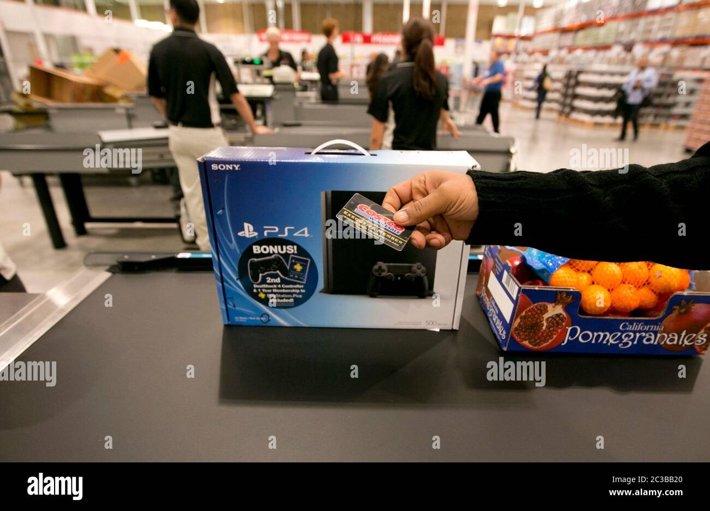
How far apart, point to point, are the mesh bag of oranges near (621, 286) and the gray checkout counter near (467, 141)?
around 1.41 m
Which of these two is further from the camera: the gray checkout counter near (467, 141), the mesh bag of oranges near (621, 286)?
the gray checkout counter
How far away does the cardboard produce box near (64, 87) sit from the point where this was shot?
around 2.79 m
